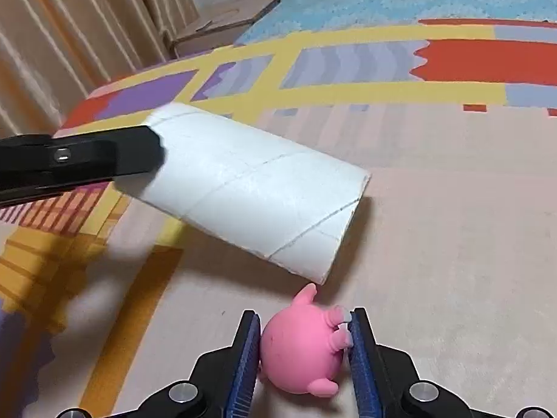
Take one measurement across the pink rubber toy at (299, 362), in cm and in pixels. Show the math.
Physical span ≈ 3.1 cm
Edges: (291, 394), (316, 303)
Span in pixels = sqrt((316 - 291)^2 + (394 - 303)^2) = 94 px
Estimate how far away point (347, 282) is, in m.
0.150
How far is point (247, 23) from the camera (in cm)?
149.3
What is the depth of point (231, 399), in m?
0.079
